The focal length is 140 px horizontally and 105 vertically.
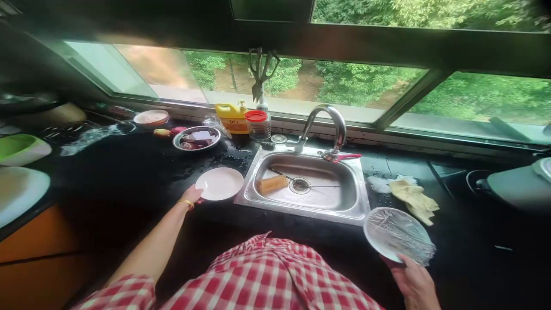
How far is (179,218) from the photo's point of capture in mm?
362

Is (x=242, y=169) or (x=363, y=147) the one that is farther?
(x=363, y=147)

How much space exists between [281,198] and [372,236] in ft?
1.200

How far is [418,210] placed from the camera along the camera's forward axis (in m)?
0.486

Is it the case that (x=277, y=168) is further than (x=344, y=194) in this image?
Yes

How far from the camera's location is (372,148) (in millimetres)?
720

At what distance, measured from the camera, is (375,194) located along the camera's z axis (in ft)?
1.832

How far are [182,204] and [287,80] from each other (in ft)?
15.972

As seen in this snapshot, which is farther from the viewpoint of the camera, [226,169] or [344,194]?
[344,194]

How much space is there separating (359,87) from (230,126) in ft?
13.809

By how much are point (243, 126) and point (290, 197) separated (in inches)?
20.80

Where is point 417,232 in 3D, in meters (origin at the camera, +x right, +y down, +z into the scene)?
(0.378, 0.277, 0.359)

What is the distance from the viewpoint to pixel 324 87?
157.08 inches

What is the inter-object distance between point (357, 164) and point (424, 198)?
27.8cm

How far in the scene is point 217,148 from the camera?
0.724m

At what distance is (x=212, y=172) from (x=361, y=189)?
61.6cm

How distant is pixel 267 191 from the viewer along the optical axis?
63.5 cm

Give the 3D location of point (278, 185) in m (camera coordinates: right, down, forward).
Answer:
(0.014, 0.206, 0.670)

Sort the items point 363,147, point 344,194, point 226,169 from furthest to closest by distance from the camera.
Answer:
point 363,147 > point 344,194 > point 226,169

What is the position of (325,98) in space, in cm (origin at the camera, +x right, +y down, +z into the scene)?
(154.4, -228.2, 422.5)

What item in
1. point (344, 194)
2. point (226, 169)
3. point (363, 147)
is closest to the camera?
point (226, 169)

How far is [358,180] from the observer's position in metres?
0.589

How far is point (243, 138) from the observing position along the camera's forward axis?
0.765 m
